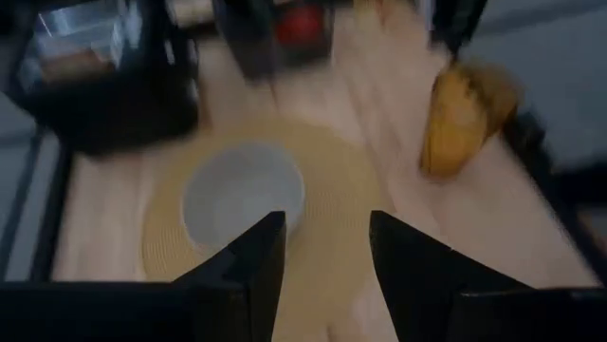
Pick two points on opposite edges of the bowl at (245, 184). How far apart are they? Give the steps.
Real size: about 17.0 cm
Opposite edges: (182, 205), (303, 184)
Size in pixels = sqrt((303 - 182)^2 + (205 - 184)^2) = 123 px
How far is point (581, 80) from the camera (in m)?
1.533
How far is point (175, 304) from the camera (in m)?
0.034
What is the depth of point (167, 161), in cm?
54.1
